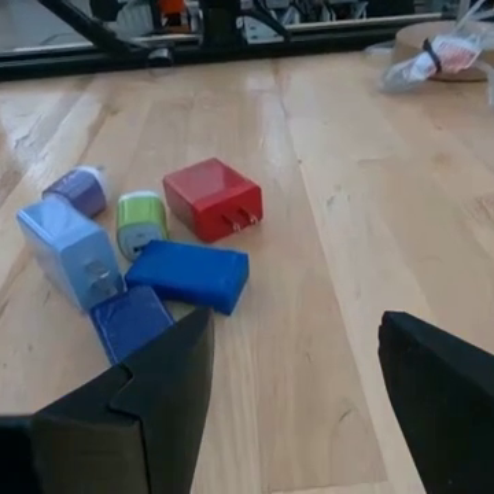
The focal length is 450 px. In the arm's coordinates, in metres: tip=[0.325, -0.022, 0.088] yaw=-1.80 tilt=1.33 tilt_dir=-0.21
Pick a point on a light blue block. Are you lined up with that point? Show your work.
Light blue block: at (69, 251)
Where the gripper would land if lowered straight down: below the image
Offset right in the image ~ -0.106 m
Offset up in the image ~ 0.103 m
Image right, in the arm's axes = (cos(yaw), sin(yaw)) = (cos(-1.80), sin(-1.80)) = (-0.227, -0.974)
Image up, in the arm's axes = (-sin(yaw), cos(yaw)) = (0.974, -0.227)
Move = offset right * image right + offset up * image up = -0.106 * (-0.227, -0.974) + 0.103 * (0.974, -0.227) = (0.124, 0.080) m
New position = tip + move = (0.325, -0.022) + (0.124, 0.080) = (0.449, 0.058) m
Length of the move = sqrt(0.124**2 + 0.080**2) = 0.148 m
Lined up (within 0.02 m)? 0.148 >= 0.02, so no
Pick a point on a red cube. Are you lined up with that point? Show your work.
Red cube: at (213, 196)
Where the gripper would land if lowered straight down: below the image
Offset right in the image ~ -0.040 m
Offset up in the image ~ 0.171 m
Image right, in the arm's axes = (cos(yaw), sin(yaw)) = (cos(-1.80), sin(-1.80)) = (-0.227, -0.974)
Image up, in the arm's axes = (-sin(yaw), cos(yaw)) = (0.974, -0.227)
Move = offset right * image right + offset up * image up = -0.040 * (-0.227, -0.974) + 0.171 * (0.974, -0.227) = (0.176, 0.000) m
New position = tip + move = (0.325, -0.022) + (0.176, 0.000) = (0.501, -0.022) m
Length of the move = sqrt(0.176**2 + 0.000**2) = 0.176 m
Lined up (within 0.02 m)? 0.176 >= 0.02, so no
